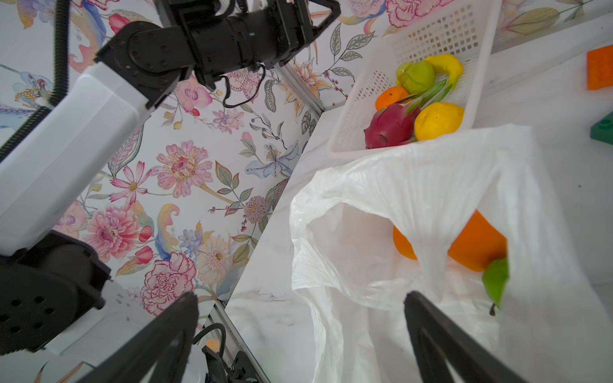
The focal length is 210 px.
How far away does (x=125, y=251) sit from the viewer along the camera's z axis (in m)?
0.533

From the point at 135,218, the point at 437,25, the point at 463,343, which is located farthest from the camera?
the point at 135,218

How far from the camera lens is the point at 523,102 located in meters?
0.342

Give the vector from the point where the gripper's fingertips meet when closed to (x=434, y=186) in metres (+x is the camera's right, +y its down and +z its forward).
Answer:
(0.104, -0.047, 0.067)

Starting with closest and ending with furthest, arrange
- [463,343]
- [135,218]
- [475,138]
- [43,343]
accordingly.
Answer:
[463,343]
[475,138]
[43,343]
[135,218]

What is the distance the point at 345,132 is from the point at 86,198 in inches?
23.92

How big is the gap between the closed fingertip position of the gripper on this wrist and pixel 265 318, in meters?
0.463

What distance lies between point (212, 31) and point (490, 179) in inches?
11.75

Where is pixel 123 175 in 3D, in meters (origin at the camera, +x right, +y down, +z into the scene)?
(-0.429, -0.013, 0.527)

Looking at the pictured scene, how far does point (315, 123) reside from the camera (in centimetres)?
89.3

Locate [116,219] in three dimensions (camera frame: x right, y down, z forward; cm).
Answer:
(-44.2, 8.8, 52.1)

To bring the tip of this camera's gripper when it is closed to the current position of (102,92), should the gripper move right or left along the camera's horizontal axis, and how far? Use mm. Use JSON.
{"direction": "left", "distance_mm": 182}

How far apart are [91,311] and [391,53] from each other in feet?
2.333

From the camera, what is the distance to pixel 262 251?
2.057 feet

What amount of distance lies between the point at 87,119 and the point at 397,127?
1.443ft

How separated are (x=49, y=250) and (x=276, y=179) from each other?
595mm

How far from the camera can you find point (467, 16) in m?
0.425

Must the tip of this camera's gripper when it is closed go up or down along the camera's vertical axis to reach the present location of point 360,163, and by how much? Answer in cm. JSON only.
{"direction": "up", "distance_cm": 6.4}

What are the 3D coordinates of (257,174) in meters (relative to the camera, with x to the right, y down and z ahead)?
(-0.142, -0.022, 0.741)

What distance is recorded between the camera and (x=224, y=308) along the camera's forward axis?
634 millimetres

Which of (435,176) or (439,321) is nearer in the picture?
(439,321)

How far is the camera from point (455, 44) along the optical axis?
46.8 centimetres

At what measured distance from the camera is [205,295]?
64.9 cm

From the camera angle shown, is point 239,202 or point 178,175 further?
point 239,202

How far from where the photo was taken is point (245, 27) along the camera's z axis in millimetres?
264

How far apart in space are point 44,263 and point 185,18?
272mm

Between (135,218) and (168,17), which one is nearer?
(168,17)
